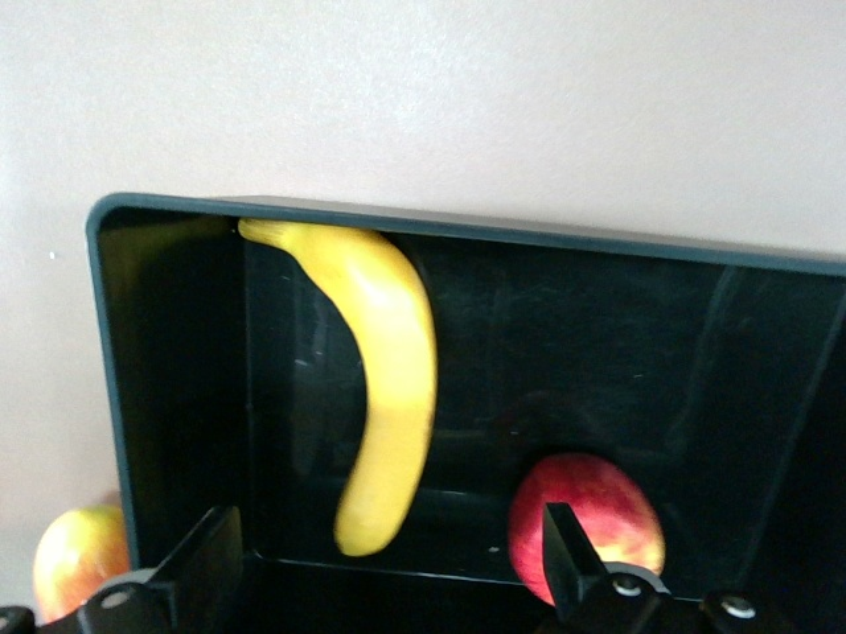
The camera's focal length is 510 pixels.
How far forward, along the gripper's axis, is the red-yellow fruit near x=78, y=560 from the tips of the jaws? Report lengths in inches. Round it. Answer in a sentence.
The gripper's remaining advance to be level with the red-yellow fruit near x=78, y=560 is 4in.
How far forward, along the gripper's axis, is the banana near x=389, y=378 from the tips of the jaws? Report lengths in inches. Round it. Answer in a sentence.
The gripper's remaining advance to be level with the banana near x=389, y=378 is 3in.
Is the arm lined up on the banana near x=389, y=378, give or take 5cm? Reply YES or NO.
YES
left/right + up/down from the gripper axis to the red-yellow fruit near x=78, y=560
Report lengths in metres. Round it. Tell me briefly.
Move the gripper 0.18m left and 0.07m down.
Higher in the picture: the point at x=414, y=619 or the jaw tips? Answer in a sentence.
The jaw tips are higher in the picture.
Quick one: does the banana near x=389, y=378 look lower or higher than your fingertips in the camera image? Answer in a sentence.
In the camera image, the banana near x=389, y=378 appears higher than the fingertips.
